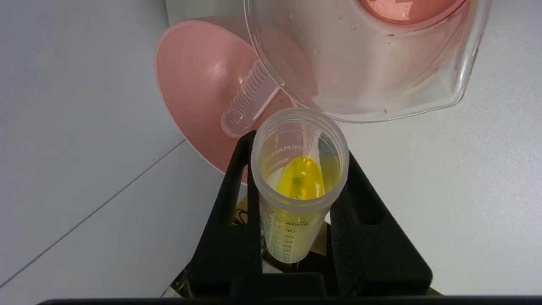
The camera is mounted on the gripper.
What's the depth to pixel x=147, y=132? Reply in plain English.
Measured from the camera, pixel x=147, y=132 is 35.3 cm away.
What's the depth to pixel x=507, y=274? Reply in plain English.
Measured from the camera, pixel x=507, y=274 is 25.5 cm away.
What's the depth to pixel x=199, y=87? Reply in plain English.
Measured from the camera, pixel x=199, y=87 is 26.7 cm away.
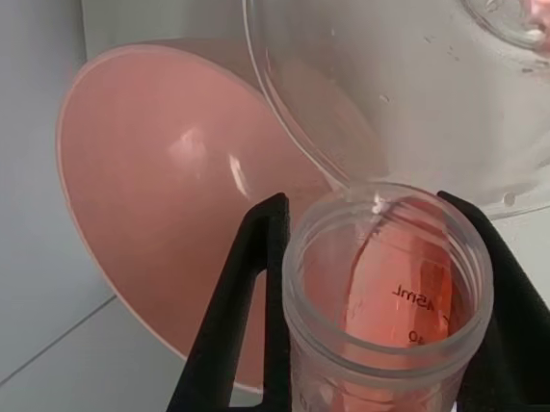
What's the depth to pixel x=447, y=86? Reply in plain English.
Measured from the camera, pixel x=447, y=86 is 23.1 cm away.
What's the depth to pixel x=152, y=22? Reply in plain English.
Measured from the camera, pixel x=152, y=22 is 30.3 cm away.
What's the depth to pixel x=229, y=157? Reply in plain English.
Measured from the camera, pixel x=229, y=157 is 29.1 cm away.
